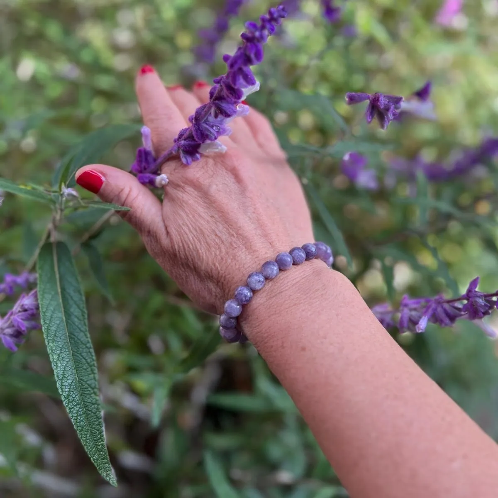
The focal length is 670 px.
### If I drew a straight line from the beaded bracelet located at (260, 281) to the fuzzy purple blossom located at (225, 95), how long would it be?
about 90 mm

### If I drew a straight line from the surface at (323, 370) to the green leaf located at (72, 349), how long would it be?
about 128 mm

### If I drew a straight line from the surface at (336, 374) to the surface at (260, 269), how long would it be?
about 66 mm

### what's the gap in depth from the fuzzy purple blossom located at (225, 95) to the surface at (154, 101)
about 59 mm

### How far off is the green leaf located at (72, 349) from whoever took this picture?
about 338 mm

### In this picture, how far from the camera is the beaded bracelet located at (260, 281)?
about 326 mm

